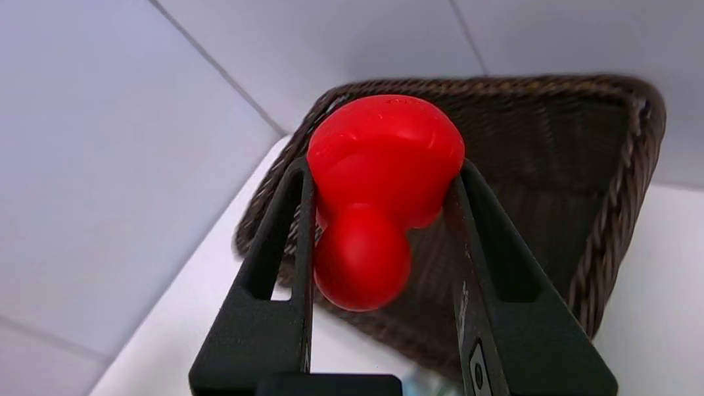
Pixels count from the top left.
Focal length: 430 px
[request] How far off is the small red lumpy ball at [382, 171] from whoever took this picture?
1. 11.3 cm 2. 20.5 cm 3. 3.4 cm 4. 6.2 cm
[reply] 1. 11.3 cm
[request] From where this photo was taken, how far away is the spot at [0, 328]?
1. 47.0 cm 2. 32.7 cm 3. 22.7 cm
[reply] 1. 47.0 cm
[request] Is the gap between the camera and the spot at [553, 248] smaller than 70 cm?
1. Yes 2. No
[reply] 1. Yes
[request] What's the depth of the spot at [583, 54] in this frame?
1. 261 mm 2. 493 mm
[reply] 1. 261 mm
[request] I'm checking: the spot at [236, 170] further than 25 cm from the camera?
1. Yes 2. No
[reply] 1. Yes
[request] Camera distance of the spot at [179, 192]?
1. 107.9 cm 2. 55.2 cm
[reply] 2. 55.2 cm
